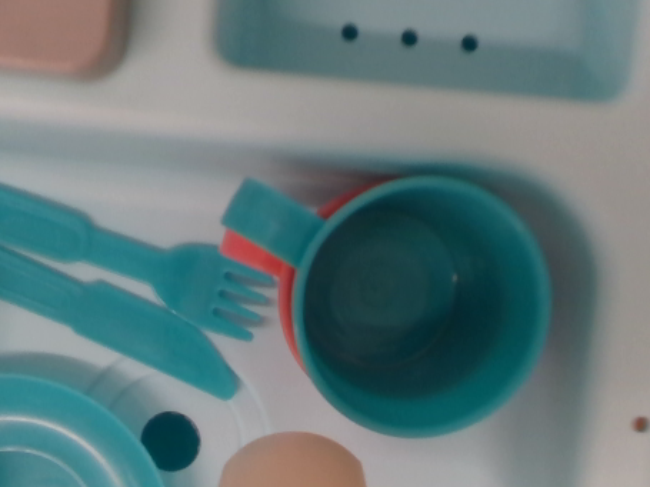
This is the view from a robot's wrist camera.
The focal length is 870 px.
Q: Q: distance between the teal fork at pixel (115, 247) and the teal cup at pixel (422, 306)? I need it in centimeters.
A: The distance is about 9.1 cm.
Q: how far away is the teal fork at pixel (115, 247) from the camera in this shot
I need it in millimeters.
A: About 254 mm.
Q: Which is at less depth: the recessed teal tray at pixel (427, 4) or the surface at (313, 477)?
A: The surface at (313, 477), by the look of it.
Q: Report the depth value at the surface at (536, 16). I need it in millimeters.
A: Looks like 237 mm.
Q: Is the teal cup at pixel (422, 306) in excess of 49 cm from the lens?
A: No
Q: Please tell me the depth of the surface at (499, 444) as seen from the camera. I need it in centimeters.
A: About 25.1 cm.
